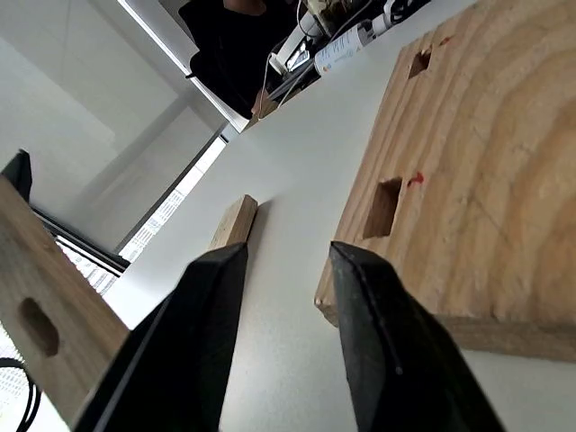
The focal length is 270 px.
[INFO] depth reading for point (420, 179): 126 mm
[INFO] depth reading for point (459, 307): 84 mm
[INFO] depth reading for point (181, 211): 581 mm
[INFO] depth reading for point (457, 235): 97 mm
[INFO] depth reading for point (393, 166): 147 mm
